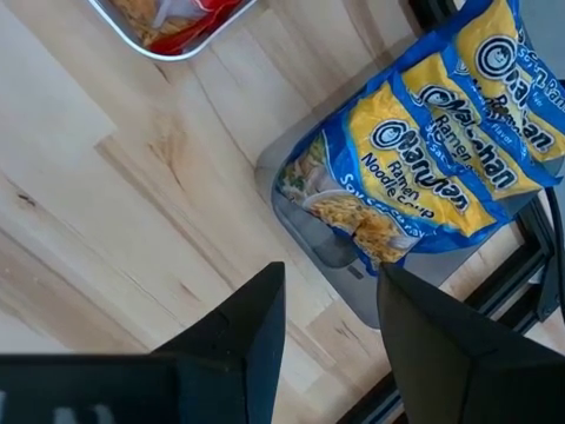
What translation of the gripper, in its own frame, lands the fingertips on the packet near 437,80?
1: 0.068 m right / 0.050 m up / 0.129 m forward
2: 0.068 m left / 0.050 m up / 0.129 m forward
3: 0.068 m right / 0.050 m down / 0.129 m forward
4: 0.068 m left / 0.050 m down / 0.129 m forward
1
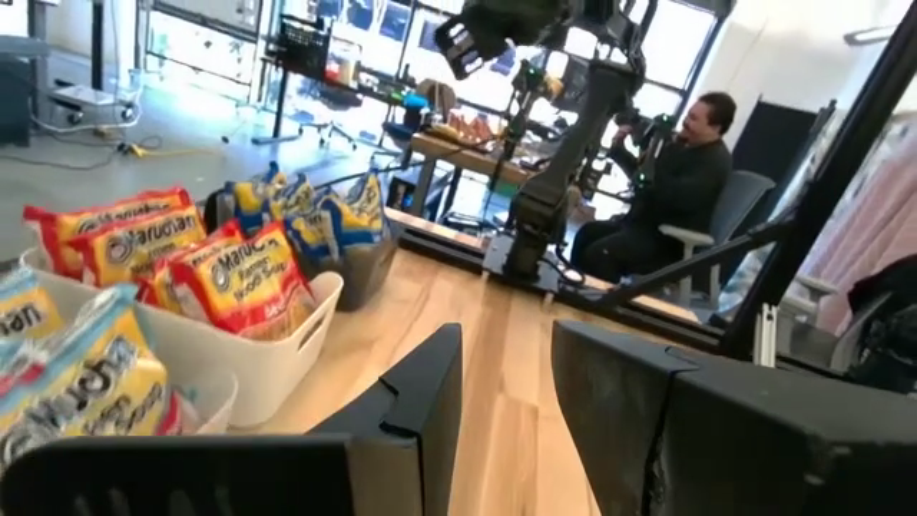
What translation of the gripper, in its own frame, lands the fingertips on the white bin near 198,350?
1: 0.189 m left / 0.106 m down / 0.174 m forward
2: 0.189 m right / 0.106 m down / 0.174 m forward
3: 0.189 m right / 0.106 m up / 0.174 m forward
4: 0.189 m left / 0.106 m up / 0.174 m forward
1
